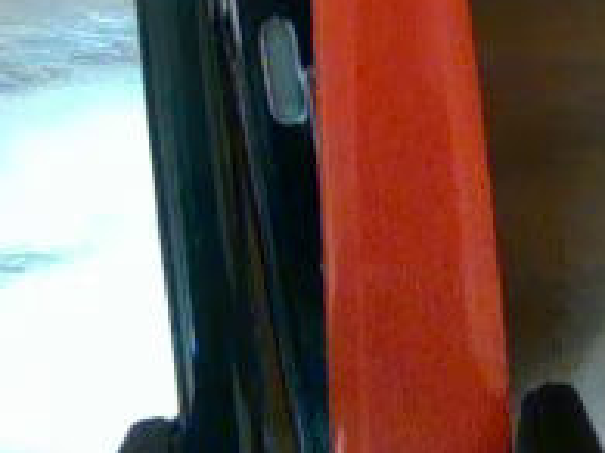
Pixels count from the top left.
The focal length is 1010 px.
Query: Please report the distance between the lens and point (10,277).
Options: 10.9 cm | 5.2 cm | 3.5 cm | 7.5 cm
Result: 10.9 cm
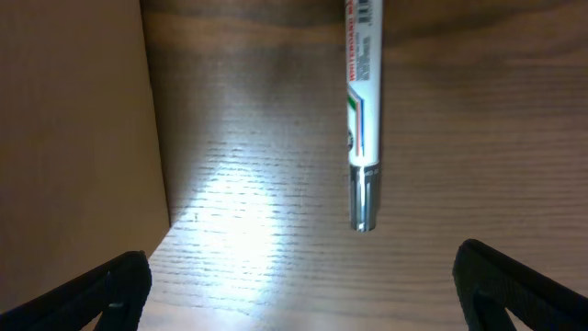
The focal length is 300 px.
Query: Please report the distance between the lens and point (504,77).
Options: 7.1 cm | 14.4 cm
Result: 14.4 cm
